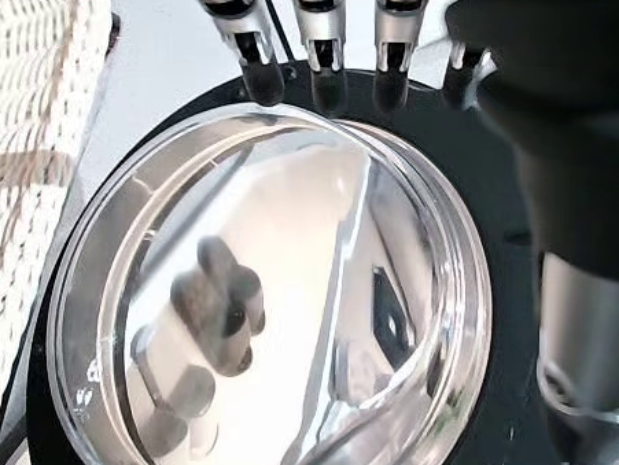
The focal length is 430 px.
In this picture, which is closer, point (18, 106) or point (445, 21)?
point (445, 21)

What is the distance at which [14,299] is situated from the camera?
222 mm

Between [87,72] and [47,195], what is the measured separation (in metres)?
0.082

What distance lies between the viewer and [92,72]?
26.9 centimetres

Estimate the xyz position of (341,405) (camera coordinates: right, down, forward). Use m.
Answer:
(0.016, 0.086, 0.215)

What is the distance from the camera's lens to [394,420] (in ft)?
0.675

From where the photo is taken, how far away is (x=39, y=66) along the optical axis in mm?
285

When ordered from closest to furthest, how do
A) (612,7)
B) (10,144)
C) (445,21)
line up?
(612,7), (445,21), (10,144)

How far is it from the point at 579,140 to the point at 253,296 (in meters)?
0.217

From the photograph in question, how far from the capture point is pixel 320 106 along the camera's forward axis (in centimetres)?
18.4

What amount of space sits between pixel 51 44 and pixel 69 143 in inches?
3.42

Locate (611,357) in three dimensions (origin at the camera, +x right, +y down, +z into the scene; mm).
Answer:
(53, 22, 73)

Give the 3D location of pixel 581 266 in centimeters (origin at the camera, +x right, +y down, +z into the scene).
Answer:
(4.4, 0.6, 6.7)

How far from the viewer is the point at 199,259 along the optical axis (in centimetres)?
27.2

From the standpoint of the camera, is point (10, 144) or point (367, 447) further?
point (10, 144)

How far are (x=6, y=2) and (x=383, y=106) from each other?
0.279 m

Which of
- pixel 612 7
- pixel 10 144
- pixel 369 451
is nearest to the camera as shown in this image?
pixel 612 7

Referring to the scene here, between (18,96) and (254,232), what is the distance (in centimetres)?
16.9

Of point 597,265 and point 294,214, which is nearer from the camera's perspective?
point 597,265

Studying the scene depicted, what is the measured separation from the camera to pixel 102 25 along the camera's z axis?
0.936 ft

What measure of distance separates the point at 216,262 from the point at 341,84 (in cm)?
14.4

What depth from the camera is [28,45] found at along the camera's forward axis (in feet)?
0.967

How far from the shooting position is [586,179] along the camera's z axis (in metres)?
0.059
